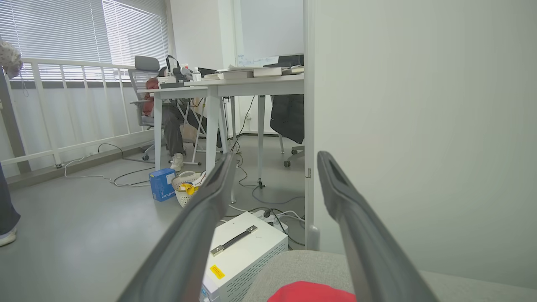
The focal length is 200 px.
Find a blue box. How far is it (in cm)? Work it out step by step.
Location: (161, 177)
Opposite edges: (160, 169), (167, 198)
Apparent span = √((167 − 160)² + (198 − 169)²) = 30 px
Physical span ≈ 19.3 cm
Depth = focal length × physical span ÷ apparent span = 200 × 19.3 ÷ 30 = 128.7 cm
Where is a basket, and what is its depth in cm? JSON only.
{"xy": [187, 176], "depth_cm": 132.2}
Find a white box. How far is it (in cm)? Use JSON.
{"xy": [241, 260], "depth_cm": 62.2}
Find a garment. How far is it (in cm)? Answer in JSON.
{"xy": [288, 104], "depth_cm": 163.4}
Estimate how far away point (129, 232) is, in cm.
101.9
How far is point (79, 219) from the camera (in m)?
1.123
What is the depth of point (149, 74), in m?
2.077
